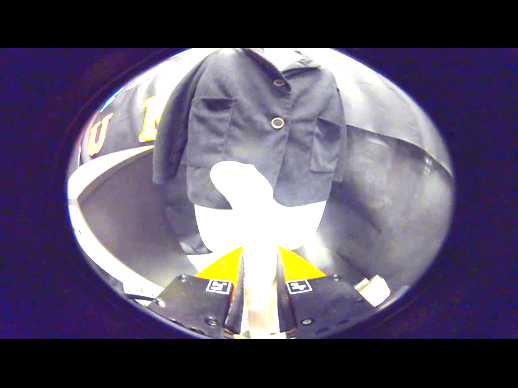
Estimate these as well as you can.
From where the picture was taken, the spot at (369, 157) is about 33.1 centimeters away.
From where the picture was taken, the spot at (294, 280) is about 7.3 centimeters away.
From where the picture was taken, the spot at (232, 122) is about 15.7 centimeters away.
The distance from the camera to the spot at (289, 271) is 8.5 centimeters.
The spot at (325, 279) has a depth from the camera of 6.1 centimeters.
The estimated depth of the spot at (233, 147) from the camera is 17.0 centimeters.
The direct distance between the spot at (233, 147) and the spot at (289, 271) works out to 18.1 centimeters.
